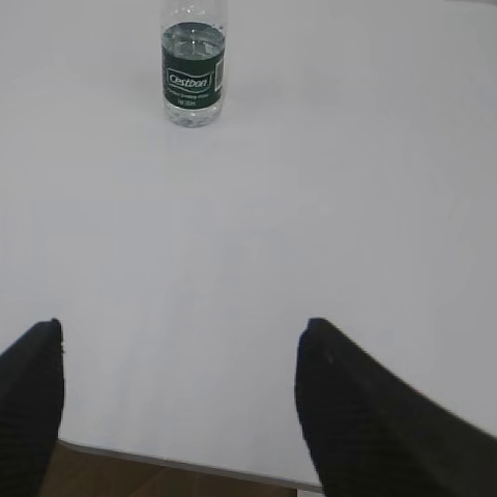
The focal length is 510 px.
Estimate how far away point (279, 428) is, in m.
0.330
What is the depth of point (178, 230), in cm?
42.9
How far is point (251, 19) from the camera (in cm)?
62.8
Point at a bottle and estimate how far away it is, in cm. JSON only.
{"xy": [193, 63], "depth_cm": 44.9}
